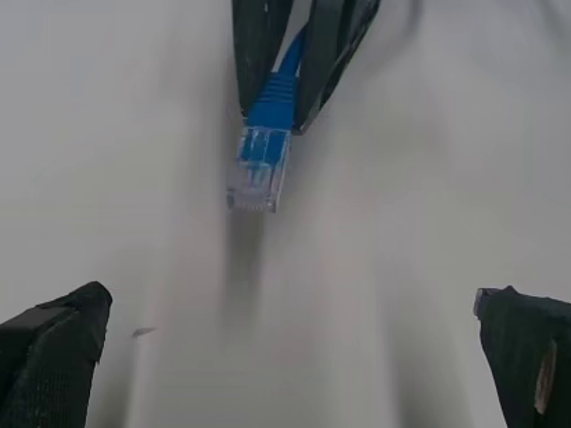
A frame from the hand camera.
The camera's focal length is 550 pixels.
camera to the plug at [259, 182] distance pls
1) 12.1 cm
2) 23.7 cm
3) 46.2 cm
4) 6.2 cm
1)
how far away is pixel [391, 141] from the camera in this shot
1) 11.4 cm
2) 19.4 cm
2)
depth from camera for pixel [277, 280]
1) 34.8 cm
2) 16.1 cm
2)
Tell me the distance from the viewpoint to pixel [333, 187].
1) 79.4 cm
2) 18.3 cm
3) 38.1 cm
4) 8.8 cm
2)
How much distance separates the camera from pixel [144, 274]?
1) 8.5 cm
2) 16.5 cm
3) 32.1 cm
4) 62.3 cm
2)
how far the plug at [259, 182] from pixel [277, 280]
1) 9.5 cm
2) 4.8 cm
2)
